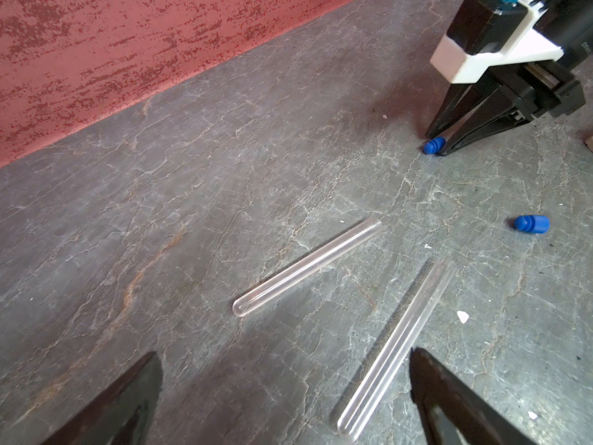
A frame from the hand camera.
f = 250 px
Q1. Is the robot's tool lined up with the test tube at (x=301, y=269), allowing 2 cm of error? Return JSON.
A1. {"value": false}

Q2. Is the gripper currently to the right of the blue stopper at (x=529, y=223), so that it must move left? Return JSON.
A2. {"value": false}

Q3. Project the fingertip-to-test tube at (x=301, y=269) vector onto the approach axis: how long is it? Measure in cm. Return JSON.
A3. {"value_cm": 12.2}

